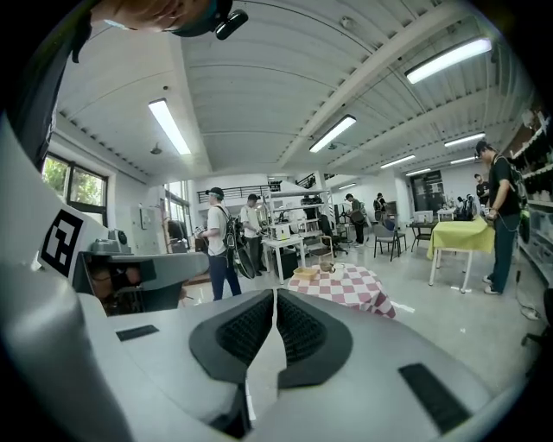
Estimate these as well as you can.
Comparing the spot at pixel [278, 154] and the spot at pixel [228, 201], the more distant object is the spot at pixel [228, 201].
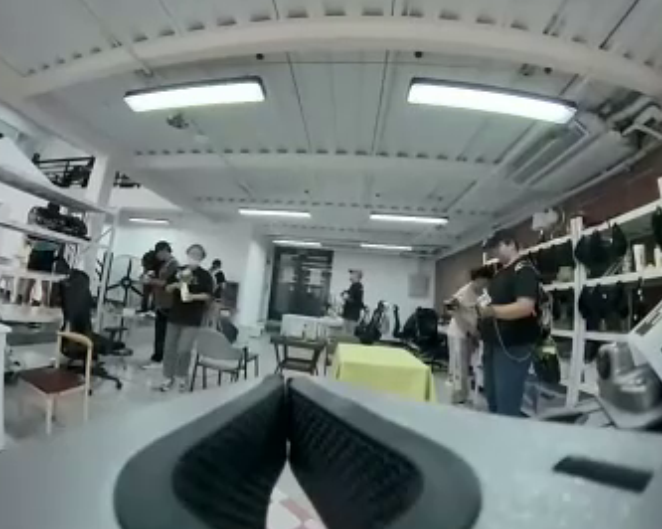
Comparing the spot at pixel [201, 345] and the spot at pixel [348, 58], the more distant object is the spot at pixel [201, 345].
